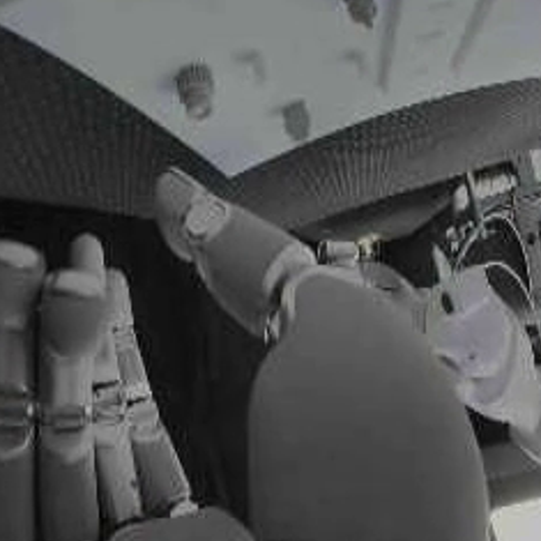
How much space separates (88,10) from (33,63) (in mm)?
39

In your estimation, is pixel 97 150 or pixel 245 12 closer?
pixel 245 12

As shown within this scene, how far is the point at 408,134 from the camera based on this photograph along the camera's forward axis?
366mm

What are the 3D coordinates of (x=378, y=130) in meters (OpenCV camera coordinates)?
(0.123, -0.126, 0.337)

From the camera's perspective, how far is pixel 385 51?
0.195 meters

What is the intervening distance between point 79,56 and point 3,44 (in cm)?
3.7

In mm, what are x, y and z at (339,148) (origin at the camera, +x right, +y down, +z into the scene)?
(83, -114, 361)

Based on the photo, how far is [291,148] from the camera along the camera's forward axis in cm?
31.5

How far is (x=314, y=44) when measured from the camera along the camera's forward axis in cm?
17.8

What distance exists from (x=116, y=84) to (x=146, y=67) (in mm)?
19

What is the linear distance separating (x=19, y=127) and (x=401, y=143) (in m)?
0.409

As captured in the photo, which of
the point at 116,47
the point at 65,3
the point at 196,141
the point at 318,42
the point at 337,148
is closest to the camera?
the point at 65,3

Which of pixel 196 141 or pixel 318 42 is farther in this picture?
pixel 196 141

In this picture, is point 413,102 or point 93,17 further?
point 413,102

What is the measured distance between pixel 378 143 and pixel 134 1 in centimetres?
32.9

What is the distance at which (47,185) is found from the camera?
213 mm

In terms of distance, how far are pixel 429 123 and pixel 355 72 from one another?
17.9 centimetres

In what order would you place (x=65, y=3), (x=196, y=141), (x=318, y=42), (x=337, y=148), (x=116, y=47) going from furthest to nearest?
(x=337, y=148) > (x=196, y=141) > (x=318, y=42) > (x=116, y=47) > (x=65, y=3)

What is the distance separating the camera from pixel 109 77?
0.144 meters

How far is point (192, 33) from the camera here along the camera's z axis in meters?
0.141

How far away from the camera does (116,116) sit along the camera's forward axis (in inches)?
7.13

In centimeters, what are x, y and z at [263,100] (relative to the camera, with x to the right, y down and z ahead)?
(-0.2, -10.0, 22.2)

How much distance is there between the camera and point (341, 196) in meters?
0.599
